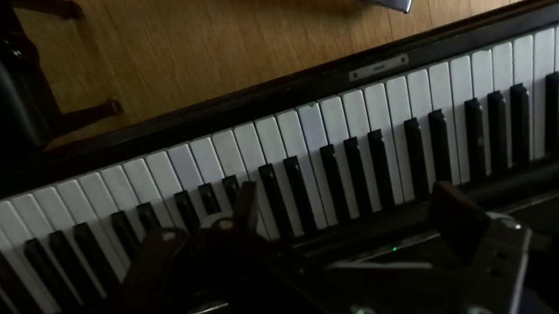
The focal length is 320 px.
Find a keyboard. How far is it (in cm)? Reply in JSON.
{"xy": [428, 110], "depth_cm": 34.2}
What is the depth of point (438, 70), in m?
0.329
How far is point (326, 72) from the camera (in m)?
0.352
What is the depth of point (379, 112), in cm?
33.7
